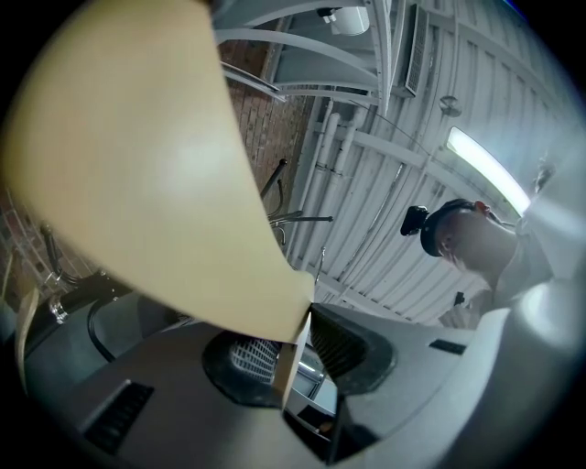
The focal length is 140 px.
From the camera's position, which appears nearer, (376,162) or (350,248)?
(376,162)

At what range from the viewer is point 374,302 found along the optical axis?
184.4cm

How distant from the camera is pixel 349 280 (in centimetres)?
193.7

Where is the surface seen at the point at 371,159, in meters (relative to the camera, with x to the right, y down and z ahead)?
(0.816, -0.803, 1.246)

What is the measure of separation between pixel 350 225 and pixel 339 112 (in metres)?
1.270

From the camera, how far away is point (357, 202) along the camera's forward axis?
59.15 inches

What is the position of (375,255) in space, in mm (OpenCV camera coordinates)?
(1038, 251, 1599)

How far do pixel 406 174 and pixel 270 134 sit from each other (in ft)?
4.343

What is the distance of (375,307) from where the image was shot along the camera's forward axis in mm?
1793

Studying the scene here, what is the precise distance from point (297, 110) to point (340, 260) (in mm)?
1837

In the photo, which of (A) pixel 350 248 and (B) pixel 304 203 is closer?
(B) pixel 304 203

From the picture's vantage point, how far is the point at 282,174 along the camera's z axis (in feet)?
3.921

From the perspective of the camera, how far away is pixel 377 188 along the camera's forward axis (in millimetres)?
1327

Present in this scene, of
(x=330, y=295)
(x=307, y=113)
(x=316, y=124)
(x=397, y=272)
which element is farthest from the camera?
(x=330, y=295)

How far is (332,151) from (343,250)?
1248 mm

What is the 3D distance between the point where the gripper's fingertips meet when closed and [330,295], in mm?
2427

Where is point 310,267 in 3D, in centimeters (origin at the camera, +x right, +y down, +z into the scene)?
(26.2, 49.8, 212.8)

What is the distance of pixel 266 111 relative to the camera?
0.703 metres

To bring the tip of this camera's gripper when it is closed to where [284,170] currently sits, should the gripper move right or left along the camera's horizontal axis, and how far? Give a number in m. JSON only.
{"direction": "left", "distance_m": 0.098}

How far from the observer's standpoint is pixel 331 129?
986 mm

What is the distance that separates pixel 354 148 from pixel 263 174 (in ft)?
3.436

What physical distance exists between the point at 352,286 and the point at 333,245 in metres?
0.738

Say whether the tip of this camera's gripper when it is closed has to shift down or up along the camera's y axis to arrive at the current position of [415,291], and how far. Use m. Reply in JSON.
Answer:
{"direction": "down", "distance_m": 0.726}

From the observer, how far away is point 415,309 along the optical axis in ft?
5.050

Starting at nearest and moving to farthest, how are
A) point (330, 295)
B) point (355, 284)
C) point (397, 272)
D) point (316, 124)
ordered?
1. point (316, 124)
2. point (397, 272)
3. point (355, 284)
4. point (330, 295)

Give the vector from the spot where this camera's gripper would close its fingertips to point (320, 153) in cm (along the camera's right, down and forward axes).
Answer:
(23.1, -78.8, 100.7)
